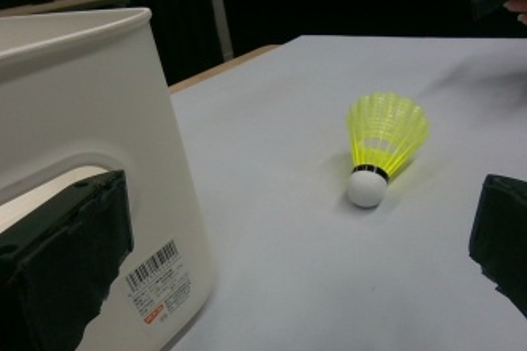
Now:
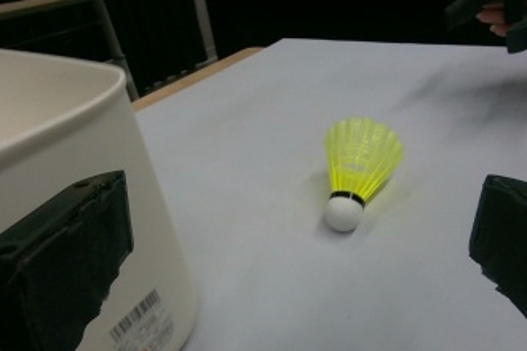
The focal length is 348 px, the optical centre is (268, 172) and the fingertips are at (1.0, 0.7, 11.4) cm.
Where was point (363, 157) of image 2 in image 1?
[387, 131]
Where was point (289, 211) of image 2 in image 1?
[310, 188]
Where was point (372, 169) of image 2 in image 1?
[397, 144]
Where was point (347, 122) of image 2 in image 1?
[370, 96]
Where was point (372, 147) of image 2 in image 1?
[397, 121]
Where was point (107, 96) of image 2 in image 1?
[124, 22]
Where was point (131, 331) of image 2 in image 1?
[148, 281]
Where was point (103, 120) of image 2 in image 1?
[123, 48]
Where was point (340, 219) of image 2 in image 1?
[362, 194]
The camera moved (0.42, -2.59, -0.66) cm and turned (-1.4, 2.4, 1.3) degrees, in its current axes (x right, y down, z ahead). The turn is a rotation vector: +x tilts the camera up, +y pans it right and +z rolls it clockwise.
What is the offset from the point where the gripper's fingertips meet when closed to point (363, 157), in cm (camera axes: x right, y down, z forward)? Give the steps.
In image 1: (387, 131)
Lens distortion: small
Without the rotation = (387, 131) rotated by (1.4, -2.4, -1.3) degrees = (370, 120)
Shift in y = 120 − 157 = -37 px
Pixels from centre = 120 − 172 = -52 px
Depth = (focal length × move down − pixels from centre × move ahead) / shift = (348 × (-2.59) − (-52) × (-0.66)) / (-37) = (-901.32 − 34.32) / (-37) = -935.64 / (-37) = 25.3 cm
Right of the camera = (x − centre x) × depth / focal length = (363 − 268) × 25.3 / 348 = 6.9 cm
Down from the camera = (y − centre y) × depth / focal length = (157 − 172) × 25.3 / 348 = -1.1 cm
From the fingertips = (right, down, depth) − fingertips = (6.9, -1.1, 25.3) − (1.0, 0.7, 11.4) = (5.9, -1.8, 13.9) cm
Between the fingers? no
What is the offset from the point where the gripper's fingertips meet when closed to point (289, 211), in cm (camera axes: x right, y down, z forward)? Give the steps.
In image 1: (310, 188)
Lens distortion: small
Without the rotation = (310, 188) rotated by (1.4, -2.4, -1.3) degrees = (296, 179)
Shift in y = 179 − 211 = -32 px
Pixels from centre = 179 − 172 = 7 px
Depth = (focal length × move down − pixels from centre × move ahead) / shift = (348 × (-2.59) − 7 × (-0.66)) / (-32) = (-901.32 − (-4.62)) / (-32) = -896.7 / (-32) = 28.0 cm
Right of the camera = (x − centre x) × depth / focal length = (289 − 268) × 28.0 / 348 = 1.7 cm
Down from the camera = (y − centre y) × depth / focal length = (211 − 172) × 28.0 / 348 = 3.1 cm
From the fingertips = (right, down, depth) − fingertips = (1.7, 3.1, 28.0) − (1.0, 0.7, 11.4) = (0.7, 2.4, 16.6) cm
Between the fingers? no
